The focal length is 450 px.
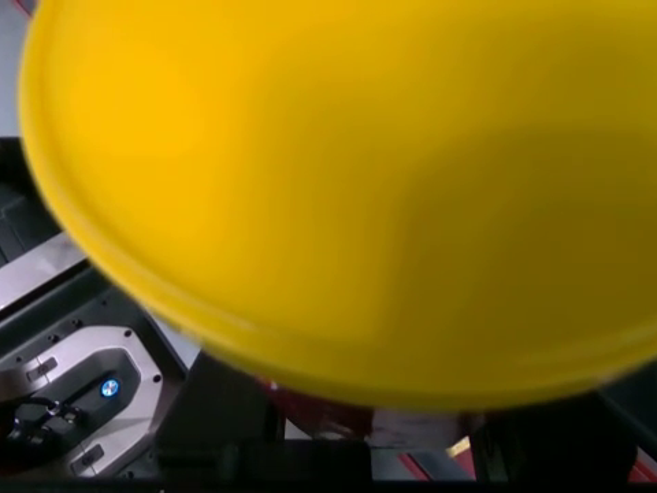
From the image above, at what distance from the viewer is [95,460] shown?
1.252 ft

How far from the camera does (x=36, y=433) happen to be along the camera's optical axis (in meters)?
0.39

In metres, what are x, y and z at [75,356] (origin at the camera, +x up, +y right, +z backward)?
(-0.106, -0.242, -0.428)

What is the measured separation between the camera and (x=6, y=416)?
374mm

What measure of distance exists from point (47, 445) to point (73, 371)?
0.214 ft

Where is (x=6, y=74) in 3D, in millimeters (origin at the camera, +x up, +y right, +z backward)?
(711, -1334, -1844)

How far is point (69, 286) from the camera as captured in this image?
0.47 m

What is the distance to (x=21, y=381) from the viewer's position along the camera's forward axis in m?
0.41

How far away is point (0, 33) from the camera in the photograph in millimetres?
1986

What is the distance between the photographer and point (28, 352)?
1.447 feet

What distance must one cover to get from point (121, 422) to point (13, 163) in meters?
0.35

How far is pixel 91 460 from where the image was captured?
1.256ft

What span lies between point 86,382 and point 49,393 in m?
0.03

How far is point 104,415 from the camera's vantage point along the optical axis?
1.357ft

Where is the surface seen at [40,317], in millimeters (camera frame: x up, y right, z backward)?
(-72, -292, -452)
